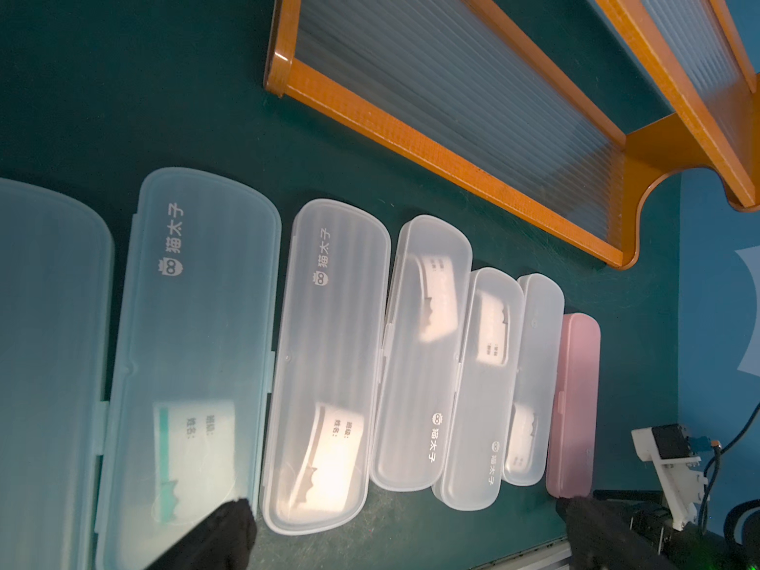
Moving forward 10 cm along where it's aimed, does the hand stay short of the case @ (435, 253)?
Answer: yes
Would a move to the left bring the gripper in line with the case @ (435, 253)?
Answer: no
